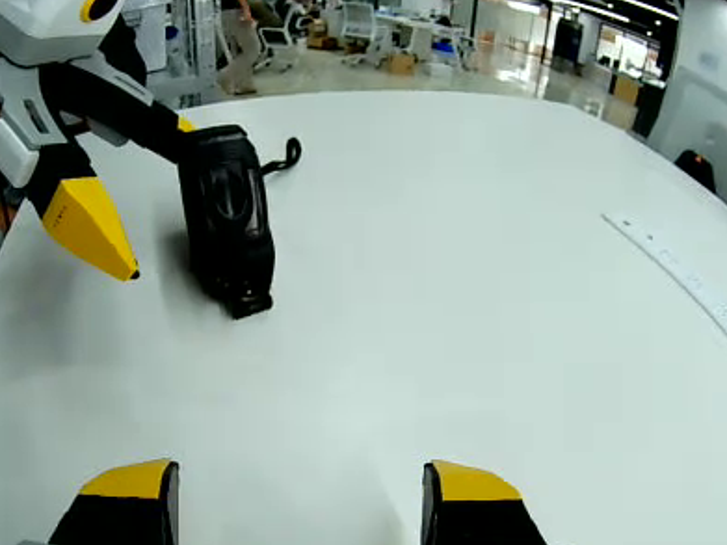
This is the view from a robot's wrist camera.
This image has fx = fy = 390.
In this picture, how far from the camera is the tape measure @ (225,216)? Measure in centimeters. 19.4
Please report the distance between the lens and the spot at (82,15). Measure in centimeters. 12.4
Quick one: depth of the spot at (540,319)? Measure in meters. 0.237
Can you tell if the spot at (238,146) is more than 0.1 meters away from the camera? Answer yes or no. Yes
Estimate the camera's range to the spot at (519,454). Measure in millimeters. 162
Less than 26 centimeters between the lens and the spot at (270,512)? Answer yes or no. Yes
